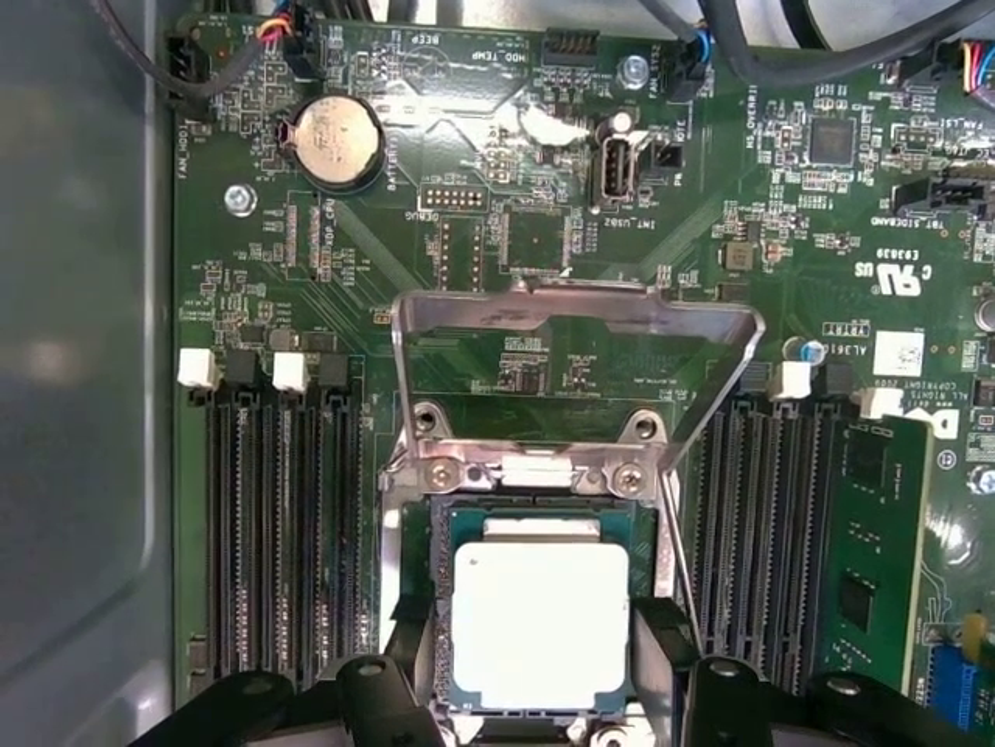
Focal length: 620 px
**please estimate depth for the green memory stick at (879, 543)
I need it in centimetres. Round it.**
14

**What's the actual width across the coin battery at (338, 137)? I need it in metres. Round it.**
0.02

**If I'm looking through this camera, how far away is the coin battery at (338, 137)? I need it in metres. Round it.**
0.14

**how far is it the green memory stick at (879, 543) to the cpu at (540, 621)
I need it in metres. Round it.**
0.08

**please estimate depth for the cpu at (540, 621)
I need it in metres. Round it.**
0.15

